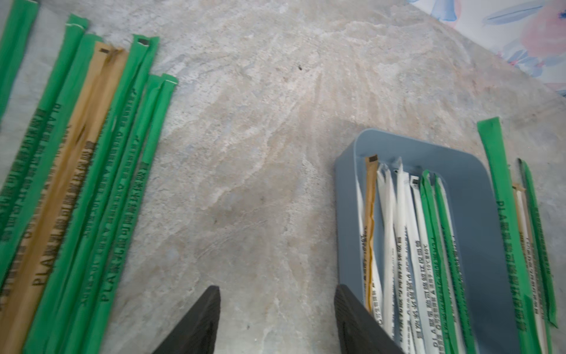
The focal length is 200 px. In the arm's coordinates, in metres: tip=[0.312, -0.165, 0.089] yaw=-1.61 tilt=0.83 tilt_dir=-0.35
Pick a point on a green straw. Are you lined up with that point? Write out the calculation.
Green straw: at (113, 273)
Going straight down, the gripper lands at: (251, 274)
Gap right in the image ~ -0.092 m
Gap up in the image ~ 0.003 m
Image right, in the arm's axes = (cos(yaw), sin(yaw)) = (cos(-1.61), sin(-1.61)) = (-0.039, -0.999)
Image up, in the arm's axes = (-sin(yaw), cos(yaw)) = (0.999, -0.039)
Move = gap right * image right + gap up * image up = -0.092 * (-0.039, -0.999) + 0.003 * (0.999, -0.039) = (0.007, 0.092) m
Target = tip + move = (0.312, -0.165) + (0.007, 0.092) = (0.319, -0.073) m
Distance to move = sqrt(0.007**2 + 0.092**2) = 0.092 m
Lined up (within 0.02 m)? 0.092 >= 0.02, so no
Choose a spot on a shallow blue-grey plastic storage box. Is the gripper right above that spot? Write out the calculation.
Shallow blue-grey plastic storage box: at (462, 172)
Going straight down, the gripper lands at: (251, 274)
Gap right in the image ~ 0.245 m
Gap up in the image ~ 0.098 m
Image right, in the arm's axes = (cos(yaw), sin(yaw)) = (cos(-1.61), sin(-1.61)) = (-0.039, -0.999)
Image up, in the arm's axes = (-sin(yaw), cos(yaw)) = (0.999, -0.039)
Move = gap right * image right + gap up * image up = 0.245 * (-0.039, -0.999) + 0.098 * (0.999, -0.039) = (0.088, -0.249) m
Target = tip + move = (0.312, -0.165) + (0.088, -0.249) = (0.400, -0.414) m
Distance to move = sqrt(0.088**2 + (-0.249)**2) = 0.264 m
Lined up (within 0.02 m)? 0.264 >= 0.02, so no
